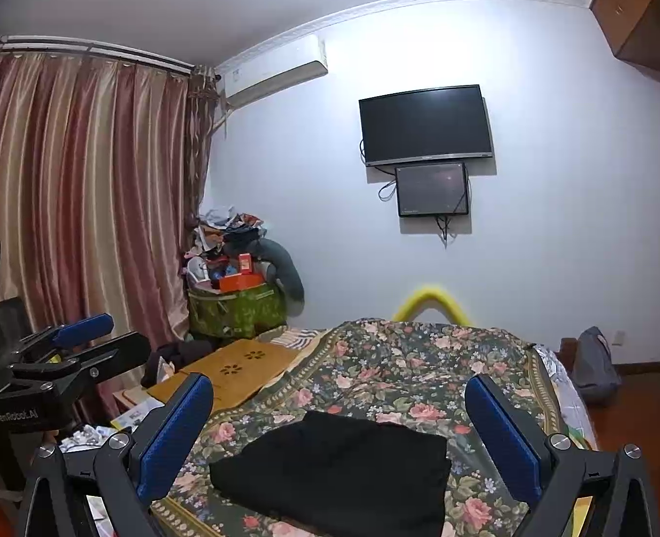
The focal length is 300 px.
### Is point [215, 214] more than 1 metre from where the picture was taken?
yes

